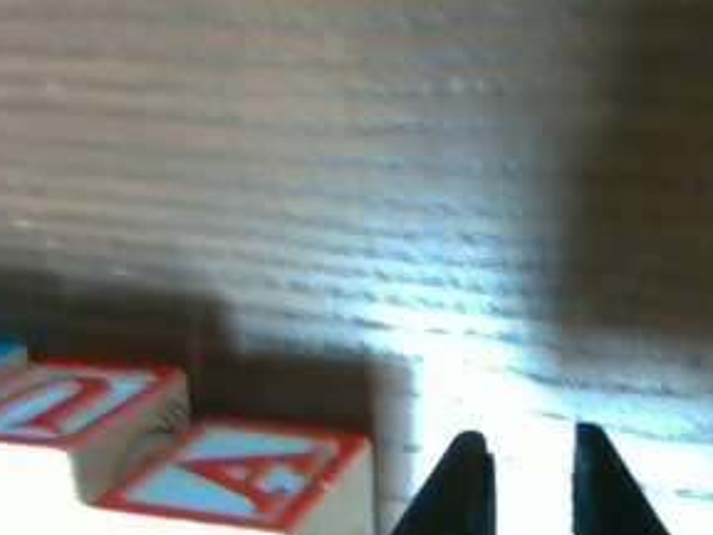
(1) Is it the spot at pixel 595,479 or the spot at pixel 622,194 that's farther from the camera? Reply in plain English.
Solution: I'd go with the spot at pixel 622,194.
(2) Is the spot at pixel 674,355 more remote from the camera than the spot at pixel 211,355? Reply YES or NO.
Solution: NO.
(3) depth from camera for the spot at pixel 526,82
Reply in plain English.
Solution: It's about 110 millimetres away.
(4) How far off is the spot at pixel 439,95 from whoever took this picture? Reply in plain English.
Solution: The depth is 115 millimetres.
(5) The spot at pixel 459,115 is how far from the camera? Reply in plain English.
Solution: Estimated at 114 millimetres.
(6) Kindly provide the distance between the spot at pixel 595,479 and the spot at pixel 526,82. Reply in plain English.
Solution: 57 millimetres
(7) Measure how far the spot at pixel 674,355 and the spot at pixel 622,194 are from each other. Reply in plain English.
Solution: The distance is about 24 millimetres.
